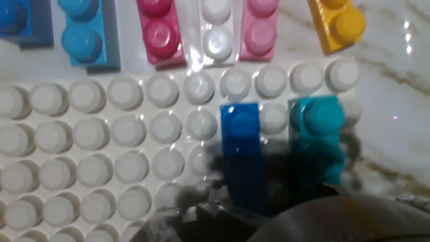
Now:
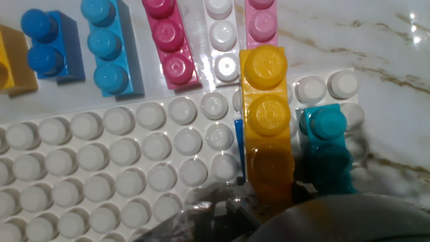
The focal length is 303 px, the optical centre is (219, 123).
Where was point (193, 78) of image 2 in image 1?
[178, 53]
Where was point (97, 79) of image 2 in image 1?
[64, 42]
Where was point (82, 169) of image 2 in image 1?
[40, 151]
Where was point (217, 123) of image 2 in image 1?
[199, 109]
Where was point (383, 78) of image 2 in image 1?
[382, 73]
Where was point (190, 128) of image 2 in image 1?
[169, 112]
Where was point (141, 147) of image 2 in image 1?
[110, 130]
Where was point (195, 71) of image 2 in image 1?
[181, 44]
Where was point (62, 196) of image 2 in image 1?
[13, 180]
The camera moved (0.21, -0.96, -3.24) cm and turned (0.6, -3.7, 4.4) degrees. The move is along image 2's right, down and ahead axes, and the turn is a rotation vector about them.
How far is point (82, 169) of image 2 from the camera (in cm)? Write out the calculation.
Same point in image 1: (40, 151)
Lens distortion: small
Corrected for the turn = (40, 151) rotated by (-0.6, 3.7, -4.4) degrees = (68, 166)
Shift in x = 68 - 82 = -14 px
Pixels from centre = 68 - 219 = -151 px
Depth = (focal length * move right - pixels from centre * move ahead) / shift = (303 * 0.21 - (-151) * (-3.24)) / (-14) = (63.63 - 489.24) / (-14) = -425.61 / (-14) = 30.4 cm
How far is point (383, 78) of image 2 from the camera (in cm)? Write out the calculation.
Same point in image 1: (382, 73)
Lens distortion: small
Corrected for the turn = (382, 73) rotated by (-0.6, 3.7, -4.4) degrees = (403, 61)
Shift in x = 403 - 383 = 20 px
Pixels from centre = 403 - 219 = 184 px
Depth = (focal length * move right - pixels from centre * move ahead) / shift = (303 * 0.21 - 184 * (-3.24)) / 20 = (63.63 - (-596.16)) / 20 = 659.79 / 20 = 33.0 cm
